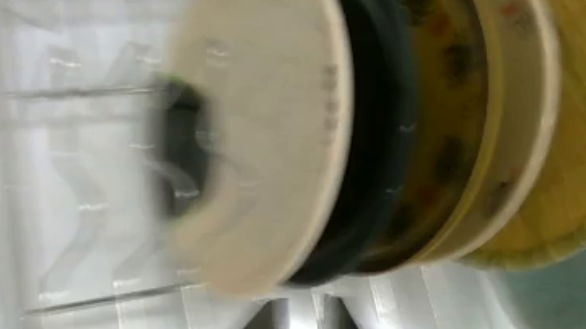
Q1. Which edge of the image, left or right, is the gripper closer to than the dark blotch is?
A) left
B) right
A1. B

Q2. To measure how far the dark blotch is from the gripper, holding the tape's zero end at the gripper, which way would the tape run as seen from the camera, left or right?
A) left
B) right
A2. A

